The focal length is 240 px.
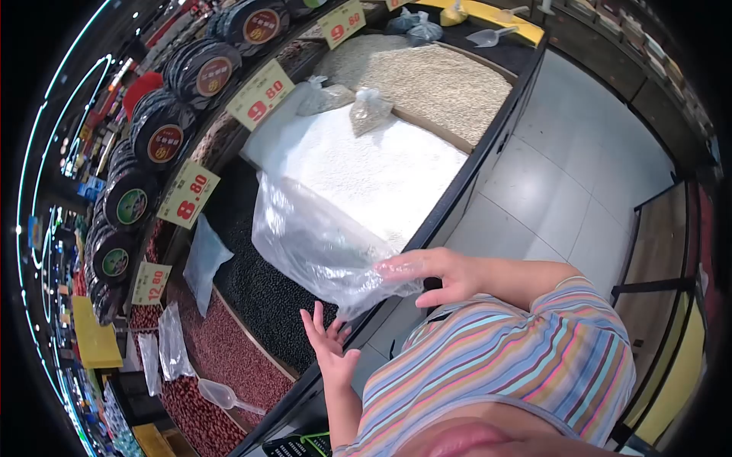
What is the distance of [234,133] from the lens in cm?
76.6

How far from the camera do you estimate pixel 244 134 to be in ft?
2.52

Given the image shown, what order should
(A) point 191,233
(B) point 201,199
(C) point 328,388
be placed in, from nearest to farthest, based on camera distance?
(C) point 328,388
(B) point 201,199
(A) point 191,233

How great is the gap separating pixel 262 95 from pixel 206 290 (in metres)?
0.66

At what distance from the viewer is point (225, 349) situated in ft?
2.03

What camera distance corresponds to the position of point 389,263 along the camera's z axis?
0.955 ft

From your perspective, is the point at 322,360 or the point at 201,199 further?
the point at 201,199

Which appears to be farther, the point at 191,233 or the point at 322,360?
the point at 191,233

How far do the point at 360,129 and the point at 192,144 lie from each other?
0.50 m

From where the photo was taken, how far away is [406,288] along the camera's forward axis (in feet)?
1.17

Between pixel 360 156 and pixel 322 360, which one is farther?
pixel 360 156

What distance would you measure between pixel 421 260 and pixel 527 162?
1.49 m

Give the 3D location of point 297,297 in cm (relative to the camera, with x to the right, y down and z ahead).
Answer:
(-18.8, 15.7, 57.6)

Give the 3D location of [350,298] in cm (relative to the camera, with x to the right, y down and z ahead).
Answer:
(-2.5, 8.2, 30.3)

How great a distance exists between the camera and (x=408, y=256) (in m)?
0.29

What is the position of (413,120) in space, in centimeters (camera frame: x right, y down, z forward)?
(12.9, -34.2, 62.4)

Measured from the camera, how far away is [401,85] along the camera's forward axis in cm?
62.6

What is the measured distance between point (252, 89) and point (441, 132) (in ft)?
1.91

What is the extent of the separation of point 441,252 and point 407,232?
0.962 ft

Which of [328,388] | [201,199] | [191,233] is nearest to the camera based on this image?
[328,388]

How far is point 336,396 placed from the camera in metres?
0.33

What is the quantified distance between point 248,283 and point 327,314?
35.9cm

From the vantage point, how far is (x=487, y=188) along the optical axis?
1.28m
